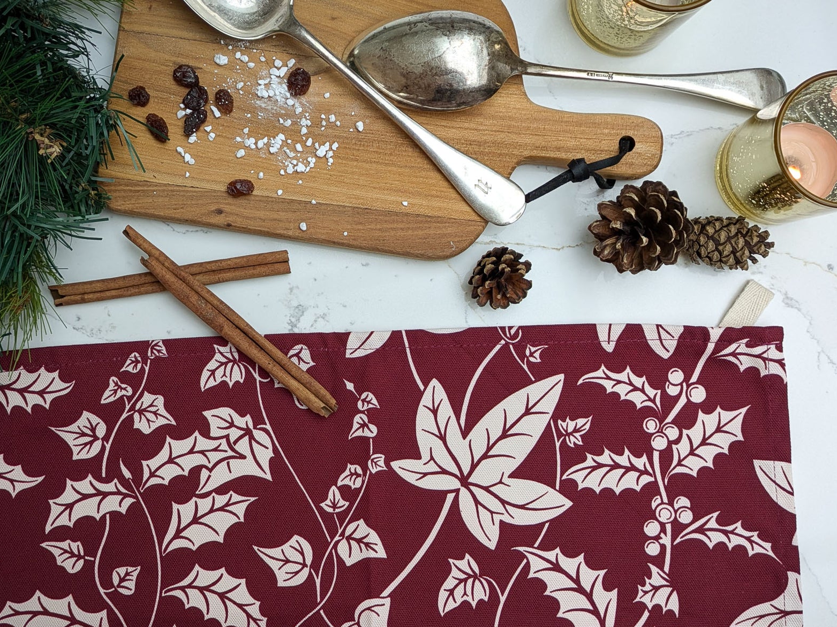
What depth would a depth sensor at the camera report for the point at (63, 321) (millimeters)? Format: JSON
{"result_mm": 404}
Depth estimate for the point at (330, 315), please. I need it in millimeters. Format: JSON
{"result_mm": 408}
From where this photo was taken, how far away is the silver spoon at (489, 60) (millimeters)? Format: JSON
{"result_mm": 394}
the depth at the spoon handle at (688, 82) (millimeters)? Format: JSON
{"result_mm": 405}
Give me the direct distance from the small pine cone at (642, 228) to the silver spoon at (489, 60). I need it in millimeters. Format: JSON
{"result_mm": 110}
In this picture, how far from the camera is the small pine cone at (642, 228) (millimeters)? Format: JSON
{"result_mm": 385}
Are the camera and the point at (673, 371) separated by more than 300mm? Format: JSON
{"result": true}
